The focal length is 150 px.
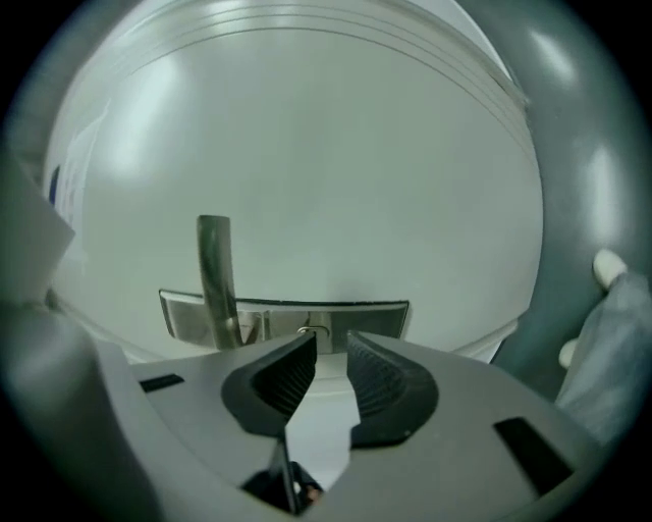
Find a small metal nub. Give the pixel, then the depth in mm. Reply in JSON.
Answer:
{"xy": [322, 328], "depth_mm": 197}

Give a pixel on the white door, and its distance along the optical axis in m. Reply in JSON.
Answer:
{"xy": [335, 153], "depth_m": 0.178}

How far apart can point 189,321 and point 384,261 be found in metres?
0.29

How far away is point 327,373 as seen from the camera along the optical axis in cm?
20.9

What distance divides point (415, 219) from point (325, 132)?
0.18m

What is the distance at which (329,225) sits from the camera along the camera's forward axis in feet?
0.63

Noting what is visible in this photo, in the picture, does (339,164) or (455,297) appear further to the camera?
(455,297)

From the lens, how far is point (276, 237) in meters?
0.18

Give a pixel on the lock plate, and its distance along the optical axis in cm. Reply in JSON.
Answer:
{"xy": [357, 318], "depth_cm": 20.6}

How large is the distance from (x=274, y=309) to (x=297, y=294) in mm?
36

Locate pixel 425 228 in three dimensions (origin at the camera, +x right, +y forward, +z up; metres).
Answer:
(0.153, 0.215, 0.046)

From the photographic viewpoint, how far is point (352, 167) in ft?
0.60

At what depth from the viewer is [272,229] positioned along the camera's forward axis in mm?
180

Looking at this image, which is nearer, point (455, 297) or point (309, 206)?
point (309, 206)

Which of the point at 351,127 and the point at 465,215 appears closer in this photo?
the point at 351,127

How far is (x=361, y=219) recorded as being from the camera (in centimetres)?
19.7

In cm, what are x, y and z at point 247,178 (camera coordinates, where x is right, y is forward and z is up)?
(-9.8, 16.5, 9.8)

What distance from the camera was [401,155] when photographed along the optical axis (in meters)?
0.19

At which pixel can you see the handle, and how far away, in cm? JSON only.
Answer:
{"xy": [214, 266], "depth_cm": 10.9}

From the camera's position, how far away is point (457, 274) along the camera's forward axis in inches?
9.45

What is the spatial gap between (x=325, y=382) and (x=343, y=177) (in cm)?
34.5
